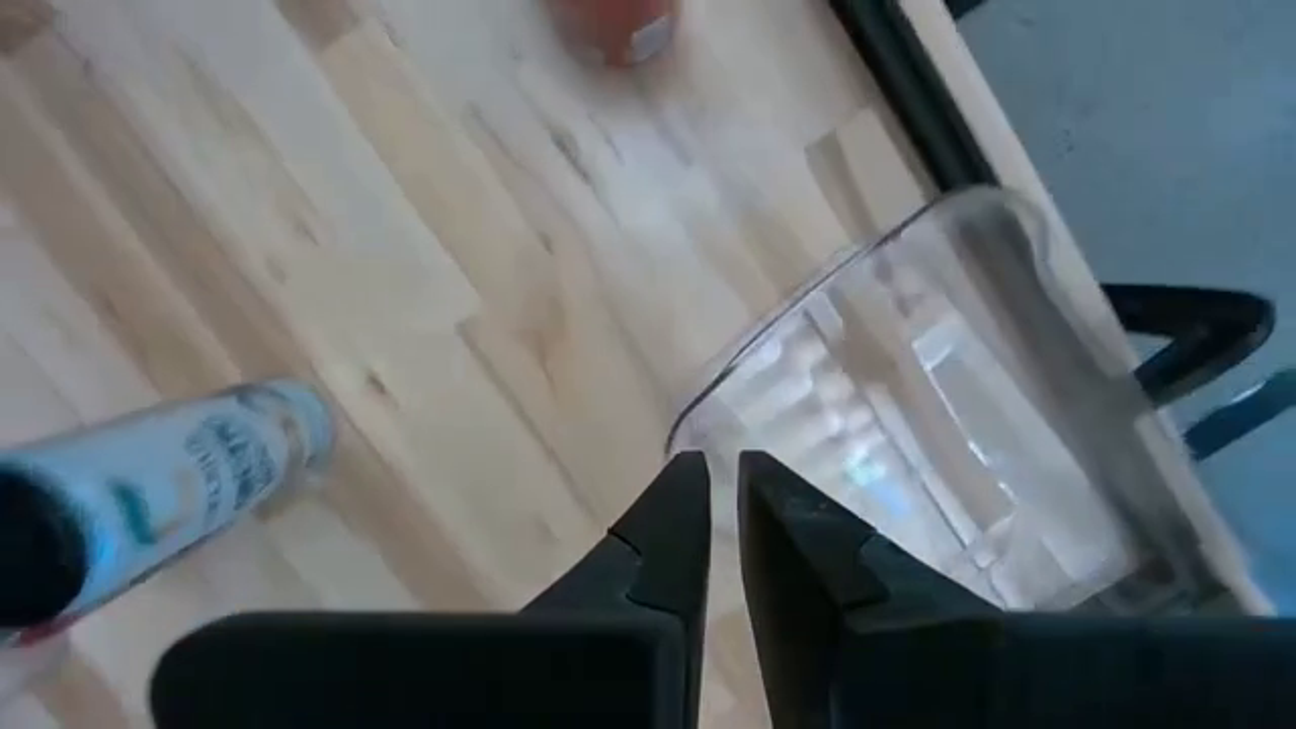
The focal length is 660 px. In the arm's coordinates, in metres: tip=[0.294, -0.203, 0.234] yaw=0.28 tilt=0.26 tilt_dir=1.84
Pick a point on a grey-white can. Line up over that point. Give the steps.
Grey-white can: at (124, 489)
Where the gripper would land: (677, 357)
Gap right in the image ≈ -0.186 m
Gap up in the image ≈ -0.032 m
Image right, in the arm's axes = (cos(yaw), sin(yaw)) = (cos(0.28), sin(0.28)) = (0.961, 0.276)
Image up, in the arm's axes = (-sin(yaw), cos(yaw)) = (-0.276, 0.961)
Move = gap right × image right + gap up × image up = -0.186 × (0.961, 0.276) + (-0.032) × (-0.276, 0.961) = (-0.170, -0.082) m
Target = tip + move = (0.294, -0.203) + (-0.170, -0.082) = (0.124, -0.285) m
Length of the move = √((-0.170)² + (-0.082)²) = 0.189 m
Lined up before moving (within 0.02 m)? 0.189 ≥ 0.02, so no
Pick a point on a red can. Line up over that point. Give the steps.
Red can: at (618, 31)
Where the gripper would land: (677, 357)
Gap right in the image ≈ -0.027 m
Gap up in the image ≈ 0.142 m
Image right, in the arm's axes = (cos(yaw), sin(yaw)) = (cos(0.28), sin(0.28)) = (0.961, 0.276)
Image up, in the arm's axes = (-sin(yaw), cos(yaw)) = (-0.276, 0.961)
Move = gap right × image right + gap up × image up = -0.027 × (0.961, 0.276) + 0.142 × (-0.276, 0.961) = (-0.065, 0.129) m
Target = tip + move = (0.294, -0.203) + (-0.065, 0.129) = (0.229, -0.074) m
Length of the move = √((-0.065)² + 0.129²) = 0.144 m
Lined up before moving (within 0.02 m)? 0.144 ≥ 0.02, so no
